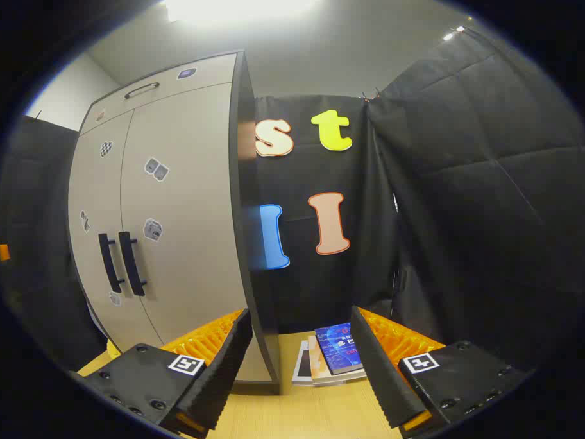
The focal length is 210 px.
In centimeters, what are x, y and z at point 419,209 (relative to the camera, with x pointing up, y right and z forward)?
(4.9, 51.2, 71.6)

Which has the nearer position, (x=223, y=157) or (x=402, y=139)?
(x=223, y=157)

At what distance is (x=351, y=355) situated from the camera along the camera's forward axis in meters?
0.475

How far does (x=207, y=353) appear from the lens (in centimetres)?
7.9

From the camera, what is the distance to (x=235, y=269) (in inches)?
13.20

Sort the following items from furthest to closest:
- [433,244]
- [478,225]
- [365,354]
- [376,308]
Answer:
[376,308] > [433,244] > [478,225] > [365,354]

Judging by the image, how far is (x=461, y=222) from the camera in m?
0.494

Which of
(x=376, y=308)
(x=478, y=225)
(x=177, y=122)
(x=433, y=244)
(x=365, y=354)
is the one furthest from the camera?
(x=376, y=308)

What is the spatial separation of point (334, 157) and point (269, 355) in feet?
3.071

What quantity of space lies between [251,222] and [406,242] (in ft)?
2.437

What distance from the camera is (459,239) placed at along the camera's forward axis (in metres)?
0.513

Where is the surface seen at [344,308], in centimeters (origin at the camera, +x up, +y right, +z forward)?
(-52.7, 27.1, 96.0)

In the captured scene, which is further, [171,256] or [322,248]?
[322,248]

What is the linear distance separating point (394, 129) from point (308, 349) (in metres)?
1.117

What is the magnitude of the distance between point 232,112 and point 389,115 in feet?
2.639

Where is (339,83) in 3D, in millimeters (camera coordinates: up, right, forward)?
(964, 280, 990)

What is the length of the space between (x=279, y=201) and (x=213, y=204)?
57.7cm

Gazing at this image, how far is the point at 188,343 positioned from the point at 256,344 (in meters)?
0.344

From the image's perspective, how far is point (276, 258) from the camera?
84.8 centimetres

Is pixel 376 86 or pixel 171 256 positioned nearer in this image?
pixel 171 256

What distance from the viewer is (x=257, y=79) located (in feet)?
3.095

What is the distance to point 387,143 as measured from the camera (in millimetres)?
861

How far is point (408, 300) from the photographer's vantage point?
79.3cm
